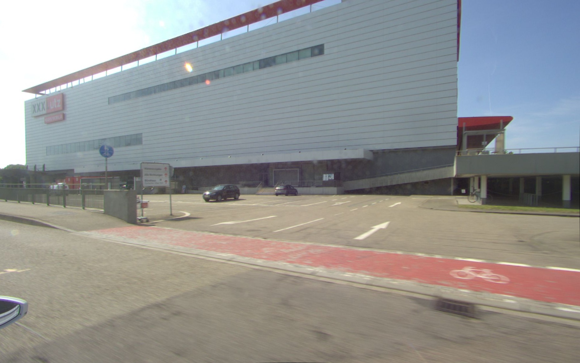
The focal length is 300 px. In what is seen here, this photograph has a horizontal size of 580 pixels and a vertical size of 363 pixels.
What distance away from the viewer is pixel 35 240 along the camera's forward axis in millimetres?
7893

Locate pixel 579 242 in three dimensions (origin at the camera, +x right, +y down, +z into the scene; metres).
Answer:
(7.97, 1.46, 8.17)

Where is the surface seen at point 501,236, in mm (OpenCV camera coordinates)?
(6597, 1472, 9244)

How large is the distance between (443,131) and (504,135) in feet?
60.1

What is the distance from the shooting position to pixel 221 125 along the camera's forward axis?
5564 cm

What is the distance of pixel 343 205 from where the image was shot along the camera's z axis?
22.2 metres

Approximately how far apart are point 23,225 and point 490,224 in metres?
17.5

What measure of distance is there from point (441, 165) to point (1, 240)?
136 ft

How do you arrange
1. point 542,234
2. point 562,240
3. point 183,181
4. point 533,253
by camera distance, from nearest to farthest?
point 533,253
point 562,240
point 542,234
point 183,181

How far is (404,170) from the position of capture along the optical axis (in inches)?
1613

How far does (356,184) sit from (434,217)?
27557mm

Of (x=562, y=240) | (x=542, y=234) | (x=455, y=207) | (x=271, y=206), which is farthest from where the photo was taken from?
(x=271, y=206)

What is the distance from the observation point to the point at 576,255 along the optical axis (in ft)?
21.8

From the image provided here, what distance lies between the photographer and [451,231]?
1018cm

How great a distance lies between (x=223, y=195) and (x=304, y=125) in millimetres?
21624

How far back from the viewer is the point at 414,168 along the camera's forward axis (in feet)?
132

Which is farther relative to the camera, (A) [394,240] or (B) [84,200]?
(B) [84,200]

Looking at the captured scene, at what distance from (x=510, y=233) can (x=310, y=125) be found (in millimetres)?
38915

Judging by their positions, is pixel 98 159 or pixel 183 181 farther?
pixel 98 159

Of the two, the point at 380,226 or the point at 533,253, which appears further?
the point at 380,226

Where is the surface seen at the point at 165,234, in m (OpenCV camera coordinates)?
(-3.82, 1.39, 9.10)

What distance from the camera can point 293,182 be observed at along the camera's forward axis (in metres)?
43.4

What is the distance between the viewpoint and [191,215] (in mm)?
15115
